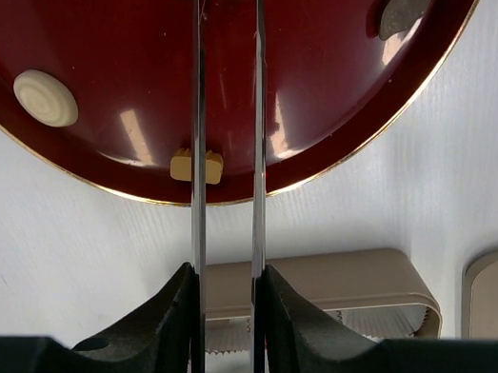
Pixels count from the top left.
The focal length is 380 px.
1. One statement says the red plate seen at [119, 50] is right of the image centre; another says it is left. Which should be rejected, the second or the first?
the first
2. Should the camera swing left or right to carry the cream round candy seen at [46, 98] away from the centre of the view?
right
